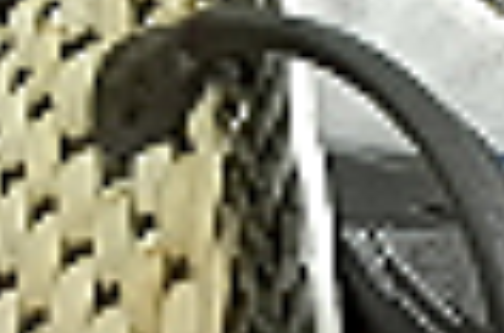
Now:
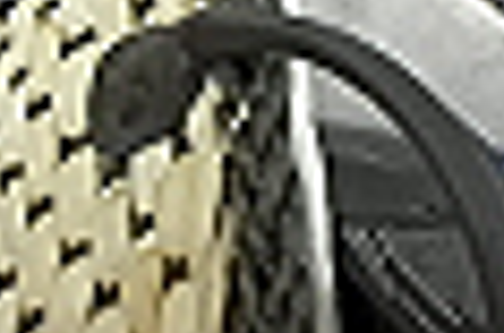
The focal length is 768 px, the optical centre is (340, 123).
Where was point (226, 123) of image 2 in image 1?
moved
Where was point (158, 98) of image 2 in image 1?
moved
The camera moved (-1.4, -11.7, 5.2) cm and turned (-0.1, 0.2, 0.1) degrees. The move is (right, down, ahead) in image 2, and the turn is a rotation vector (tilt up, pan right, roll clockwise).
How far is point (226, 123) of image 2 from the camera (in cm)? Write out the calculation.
Same point in image 1: it moved, so can't triangulate
Depth ≈ 15.9 cm
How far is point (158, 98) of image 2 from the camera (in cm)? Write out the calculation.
Same point in image 1: it moved, so can't triangulate
Depth ≈ 16.5 cm
